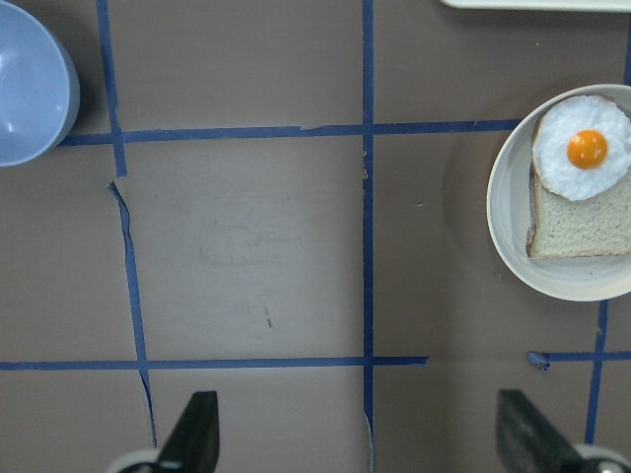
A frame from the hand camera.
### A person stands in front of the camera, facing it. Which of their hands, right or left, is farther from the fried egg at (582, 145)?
Right

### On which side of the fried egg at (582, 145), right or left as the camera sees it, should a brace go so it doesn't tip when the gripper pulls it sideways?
Left

